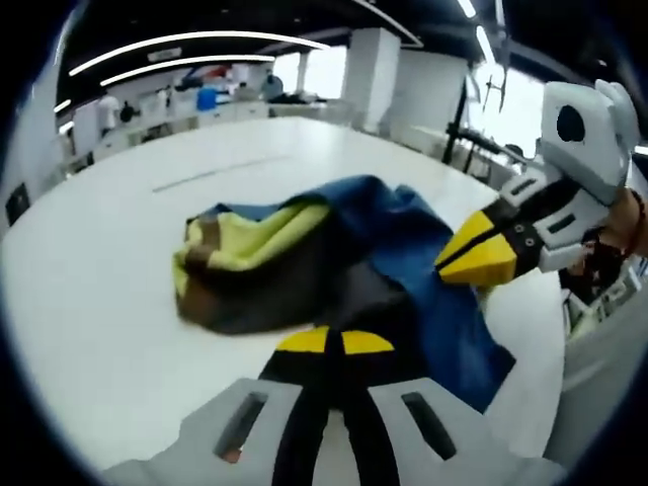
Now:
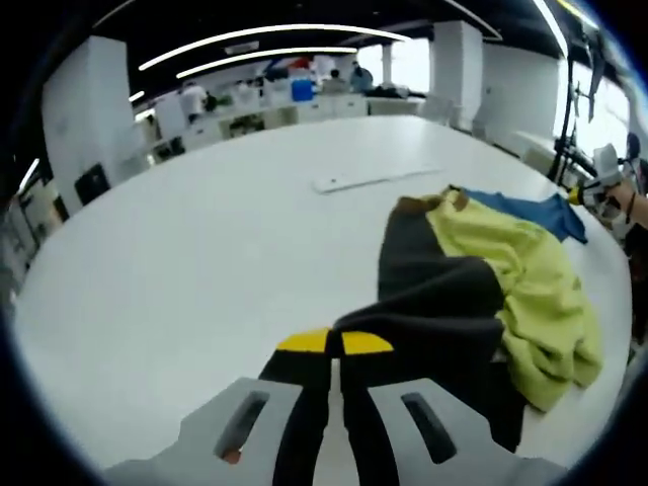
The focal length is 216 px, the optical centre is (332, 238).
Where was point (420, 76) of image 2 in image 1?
[333, 83]
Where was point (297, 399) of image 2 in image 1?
on the gripper
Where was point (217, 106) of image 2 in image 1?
[132, 117]
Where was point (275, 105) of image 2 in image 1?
[179, 115]
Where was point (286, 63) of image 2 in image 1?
[204, 71]
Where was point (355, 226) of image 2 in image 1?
[161, 215]
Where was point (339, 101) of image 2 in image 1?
[241, 109]
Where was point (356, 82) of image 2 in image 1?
[266, 90]
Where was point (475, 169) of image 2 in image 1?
[330, 154]
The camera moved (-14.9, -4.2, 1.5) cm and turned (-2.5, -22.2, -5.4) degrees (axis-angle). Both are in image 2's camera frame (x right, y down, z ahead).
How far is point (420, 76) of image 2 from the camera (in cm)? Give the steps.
Same point in image 1: (333, 83)
Lens distortion: too large to triangulate
Depth ≈ 366.1 cm
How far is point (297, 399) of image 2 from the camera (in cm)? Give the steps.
Same point in image 1: it moves with the camera, so can't triangulate
Depth ≈ 5.3 cm
